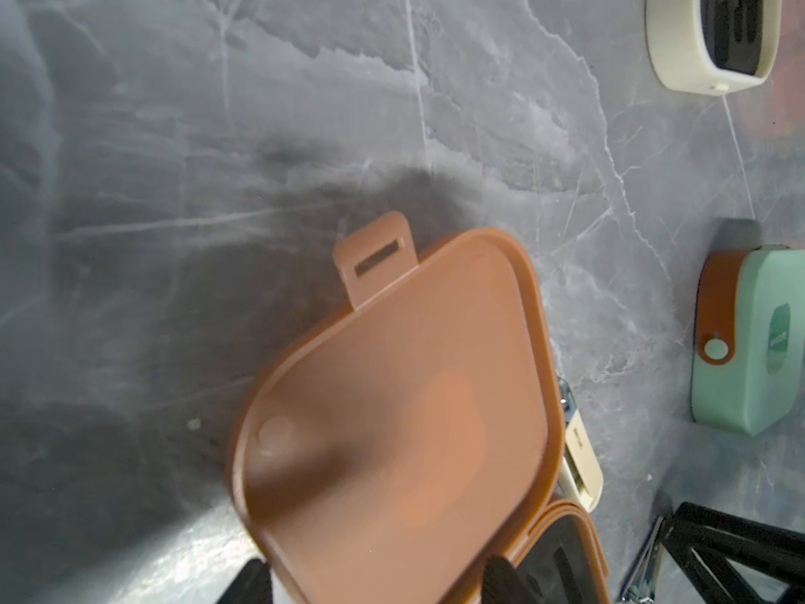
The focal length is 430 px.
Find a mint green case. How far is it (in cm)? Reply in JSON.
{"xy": [745, 390], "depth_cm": 25.0}
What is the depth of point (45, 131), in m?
0.085
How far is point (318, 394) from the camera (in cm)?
9.9
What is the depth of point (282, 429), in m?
0.095
